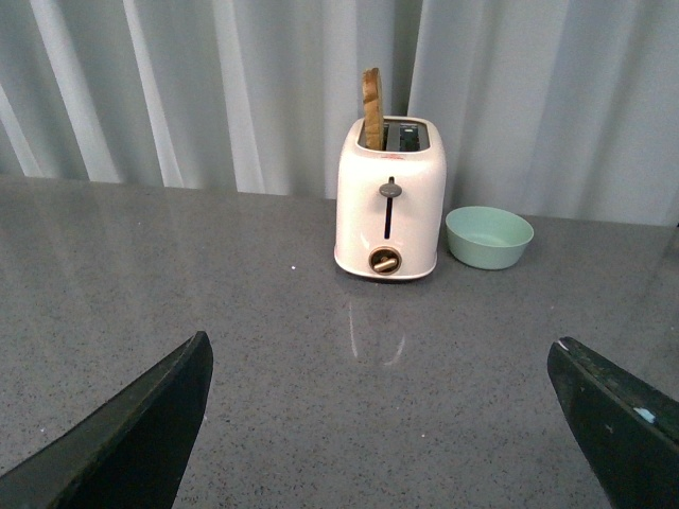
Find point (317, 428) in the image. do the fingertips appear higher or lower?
higher

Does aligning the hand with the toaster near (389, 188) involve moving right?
yes

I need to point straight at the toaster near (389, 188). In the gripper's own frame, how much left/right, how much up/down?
4.5 centimeters right / 8.8 centimeters down

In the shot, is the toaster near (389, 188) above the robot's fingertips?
yes

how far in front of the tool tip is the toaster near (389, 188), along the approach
34.7 centimeters

